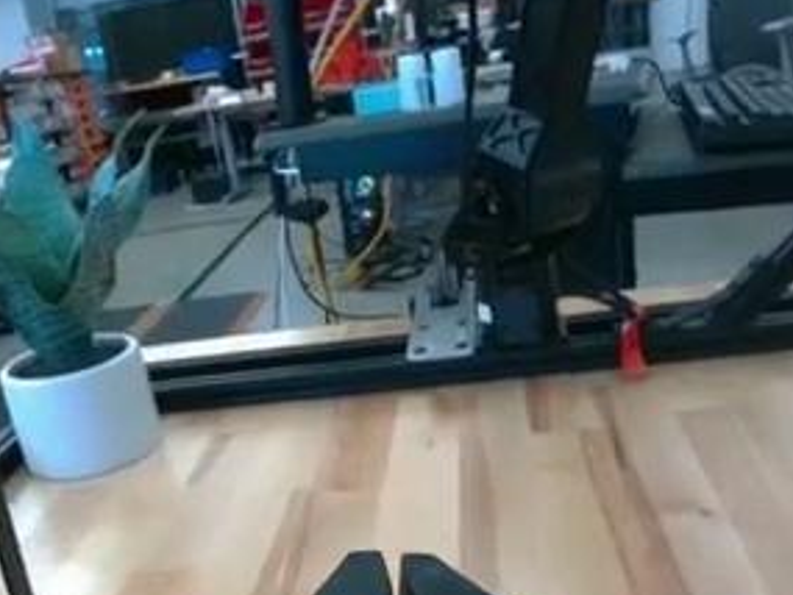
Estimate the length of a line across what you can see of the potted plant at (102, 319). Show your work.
Real span: about 21.4 cm
Edges: (11, 152), (157, 421)
Span in the image = sqrt((157 - 11)^2 + (421 - 152)^2) = 306 px
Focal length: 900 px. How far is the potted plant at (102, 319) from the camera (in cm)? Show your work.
Distance from the camera = focal length * real span / span in the image = 900 * 21.4 / 306 = 62.9 cm
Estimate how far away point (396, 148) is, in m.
1.03
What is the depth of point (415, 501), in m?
0.51
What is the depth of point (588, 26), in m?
0.54
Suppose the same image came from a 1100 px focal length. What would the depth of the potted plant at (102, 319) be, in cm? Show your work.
Distance from the camera = focal length * real span / span in the image = 1100 * 21.4 / 306 = 76.9 cm
